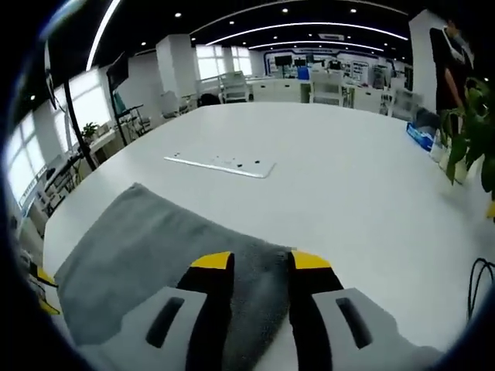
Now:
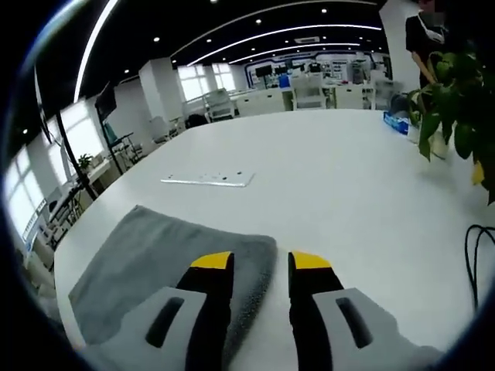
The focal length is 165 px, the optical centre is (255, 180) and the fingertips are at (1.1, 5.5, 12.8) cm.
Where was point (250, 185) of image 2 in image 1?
[269, 176]
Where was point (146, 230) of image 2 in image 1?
[144, 214]
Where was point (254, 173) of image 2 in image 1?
[274, 163]
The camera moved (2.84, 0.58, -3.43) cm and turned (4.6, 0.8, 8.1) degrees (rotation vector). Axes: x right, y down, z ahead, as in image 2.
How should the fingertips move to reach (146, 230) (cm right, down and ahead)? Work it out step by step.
Same point in image 1: (144, 214)
Lens distortion: too large to triangulate
Depth ≈ 25.9 cm
Right of the camera ≈ -21.3 cm
Down from the camera ≈ 9.8 cm
From the fingertips = (right, down, depth) - fingertips = (-21.3, 9.8, 25.9) - (1.1, 5.5, 12.8) = (-22.4, 4.3, 13.1) cm
If I closed now, would that point be between the fingertips? no
